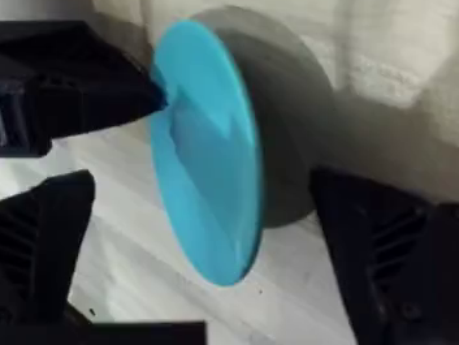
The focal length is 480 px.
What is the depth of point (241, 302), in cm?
28.3
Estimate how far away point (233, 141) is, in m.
0.175
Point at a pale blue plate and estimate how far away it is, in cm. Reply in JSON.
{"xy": [206, 134], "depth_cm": 19.8}
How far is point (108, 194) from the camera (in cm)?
32.8
